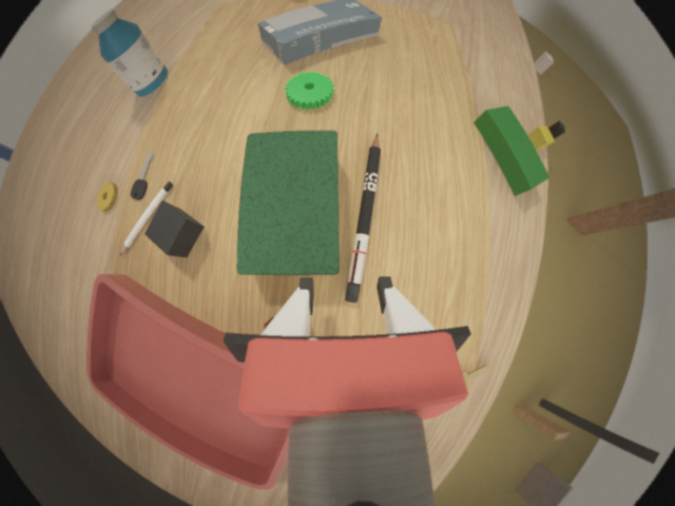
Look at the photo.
Q1. Tell me which of the block near 173,230 and the spot at pixel 123,140 sits nearer to the lens.
A1. The closer one is the block near 173,230.

Q2. quick q: the gear near 309,97 farther from cam than the sponge near 289,205? Answer yes or no.
A2. yes

Q3. Estimate the real-world distance between the pen near 364,224 and the key near 141,182. (Unit: cm)
A3. Best guess: 22.3 cm.

Q4. Along the camera's optical axis, how much farther is the key near 141,182 than the spot at pixel 277,198, in cm?
A4. Around 2.8 cm, I think.

Q5. Out of the spot at pixel 257,210 and the spot at pixel 514,129, which one is the farther away?
A5. The spot at pixel 514,129 is farther.

